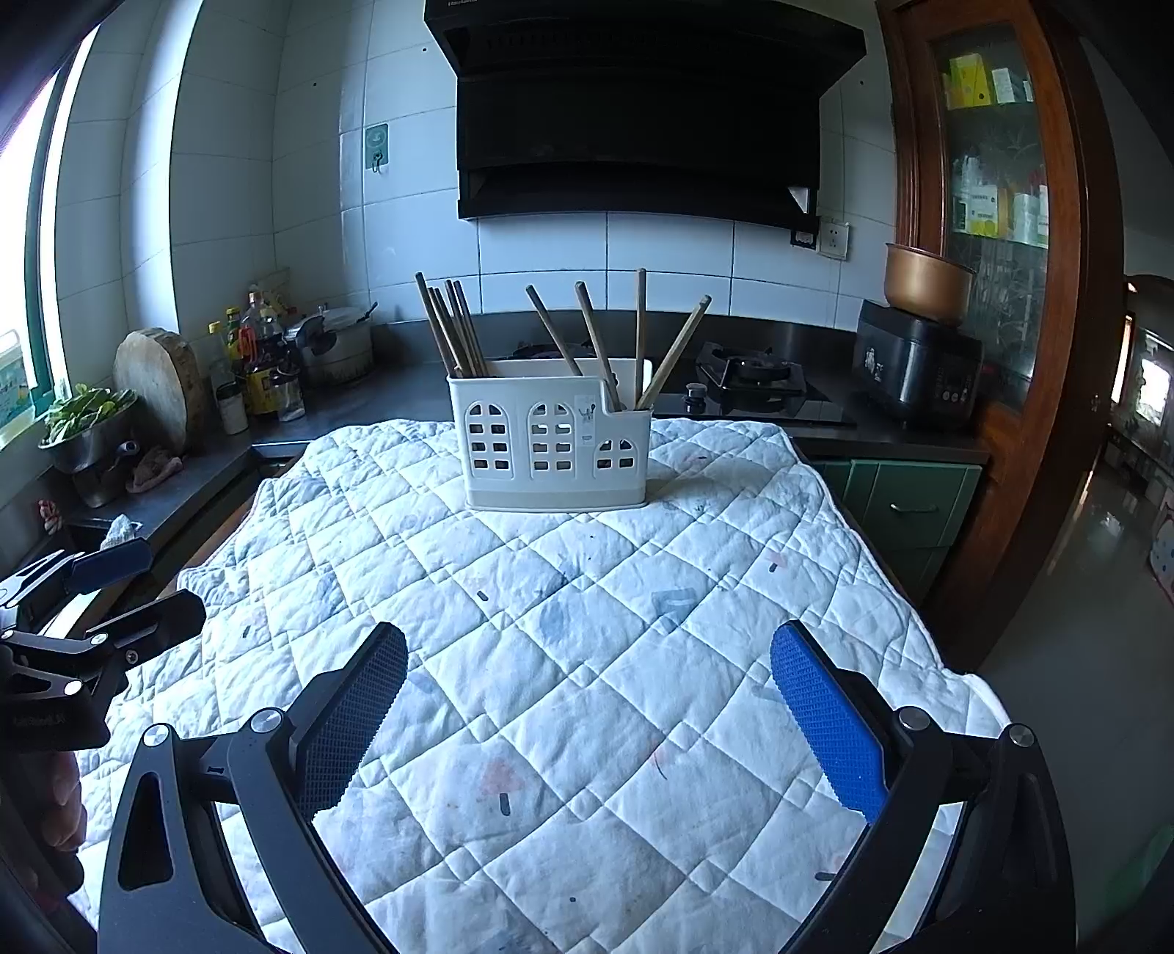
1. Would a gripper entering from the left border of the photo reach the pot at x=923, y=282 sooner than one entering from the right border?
no
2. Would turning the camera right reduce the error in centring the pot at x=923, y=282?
yes
